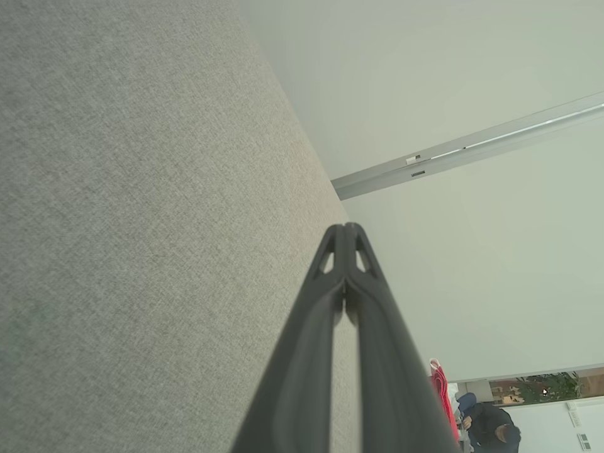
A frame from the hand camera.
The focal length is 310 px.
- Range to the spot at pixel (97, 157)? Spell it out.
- one hundred sixty-three millimetres
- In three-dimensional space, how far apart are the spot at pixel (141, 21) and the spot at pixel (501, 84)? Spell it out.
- six hundred seventy-one millimetres
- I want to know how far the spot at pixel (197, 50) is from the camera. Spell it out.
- two hundred fifty-four millimetres
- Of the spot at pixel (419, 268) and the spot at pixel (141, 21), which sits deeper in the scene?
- the spot at pixel (419, 268)
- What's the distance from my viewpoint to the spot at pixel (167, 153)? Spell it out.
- two hundred one millimetres
